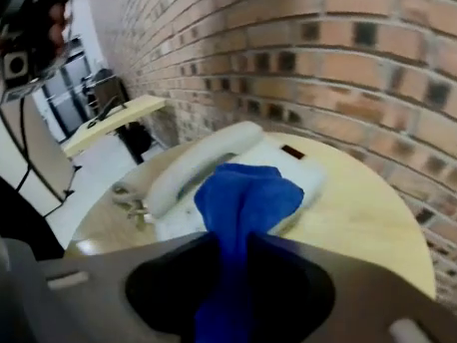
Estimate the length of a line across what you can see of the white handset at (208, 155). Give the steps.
True size ≈ 20.3 cm
Edges: (143, 206), (253, 122)
Size in pixels = √((253 - 143)² + (206 - 122)²) = 138 px
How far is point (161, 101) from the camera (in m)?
0.814
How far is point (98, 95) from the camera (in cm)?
191.0
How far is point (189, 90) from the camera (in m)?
0.647
